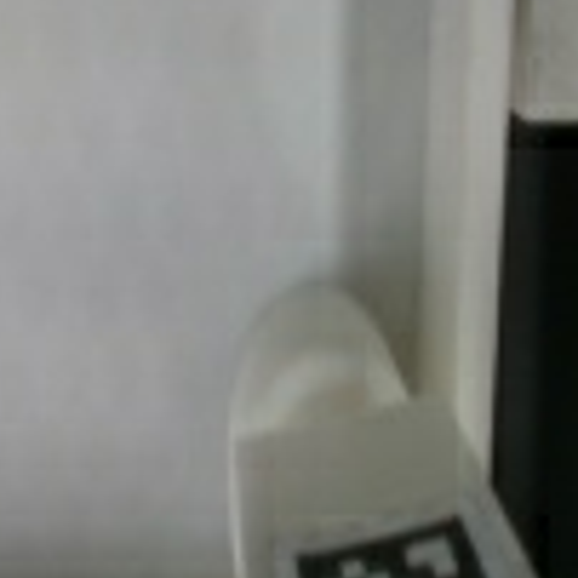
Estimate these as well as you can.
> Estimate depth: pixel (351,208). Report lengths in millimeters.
Roughly 164 mm.
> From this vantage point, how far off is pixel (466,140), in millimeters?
Roughly 149 mm.
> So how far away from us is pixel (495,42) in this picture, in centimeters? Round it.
Roughly 14 cm.
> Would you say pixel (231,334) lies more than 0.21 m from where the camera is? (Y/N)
N.
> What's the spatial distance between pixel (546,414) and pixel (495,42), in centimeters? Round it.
Roughly 6 cm.
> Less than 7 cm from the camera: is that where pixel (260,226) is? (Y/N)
N.
